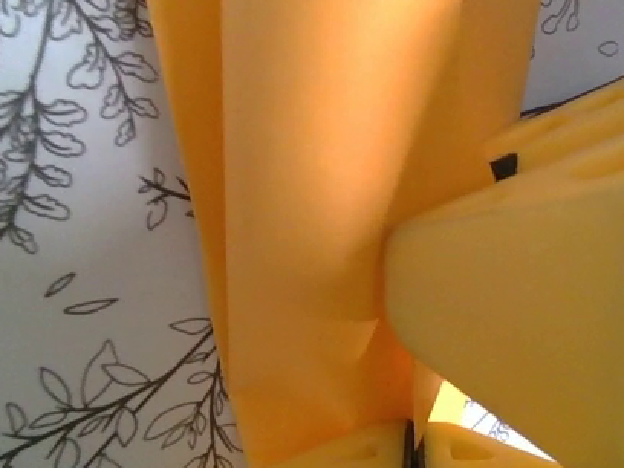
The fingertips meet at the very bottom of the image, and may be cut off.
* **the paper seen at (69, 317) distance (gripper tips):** 2 inches
